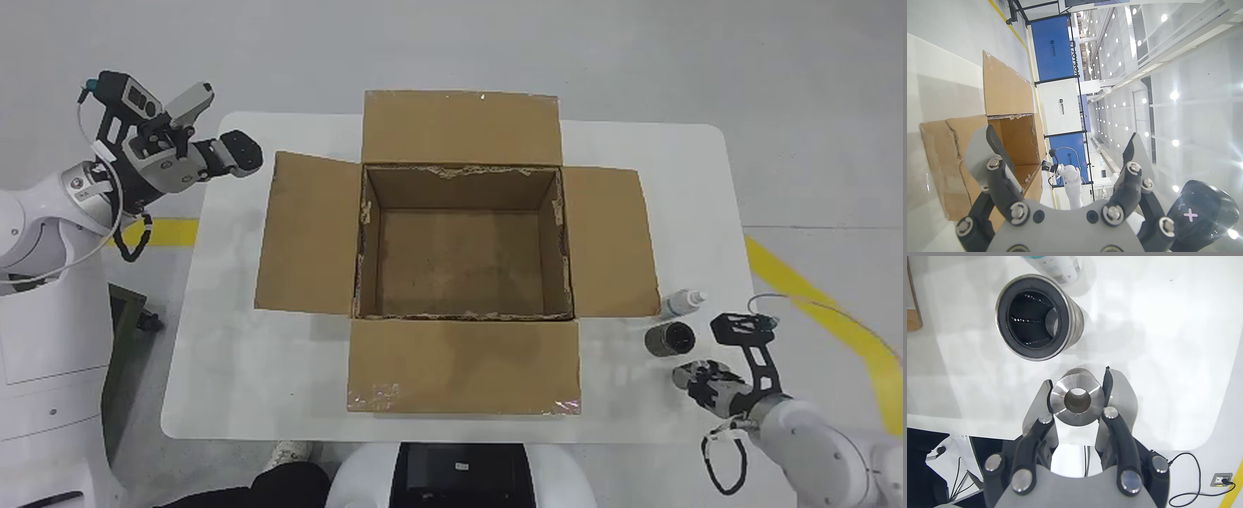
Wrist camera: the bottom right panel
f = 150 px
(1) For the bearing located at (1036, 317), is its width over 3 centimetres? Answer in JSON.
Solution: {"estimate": true}
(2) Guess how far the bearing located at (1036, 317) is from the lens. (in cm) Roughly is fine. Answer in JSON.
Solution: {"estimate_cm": 14}
